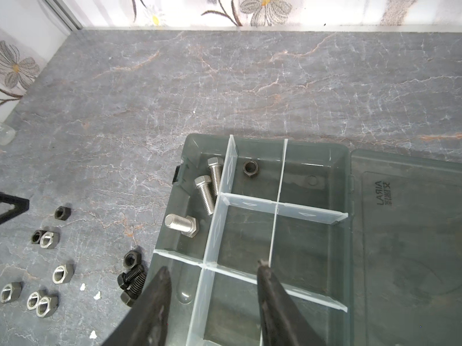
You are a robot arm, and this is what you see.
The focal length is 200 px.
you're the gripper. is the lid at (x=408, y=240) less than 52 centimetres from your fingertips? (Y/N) Y
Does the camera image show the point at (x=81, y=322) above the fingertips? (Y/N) N
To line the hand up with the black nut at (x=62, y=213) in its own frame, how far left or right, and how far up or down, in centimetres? 26.1 centimetres to the left; 13.1 centimetres down
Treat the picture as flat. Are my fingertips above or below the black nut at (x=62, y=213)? below
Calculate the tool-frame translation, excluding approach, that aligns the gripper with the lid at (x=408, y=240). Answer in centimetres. 20.6 centimetres to the right; 6.7 centimetres down
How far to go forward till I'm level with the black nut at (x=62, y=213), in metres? 0.208 metres
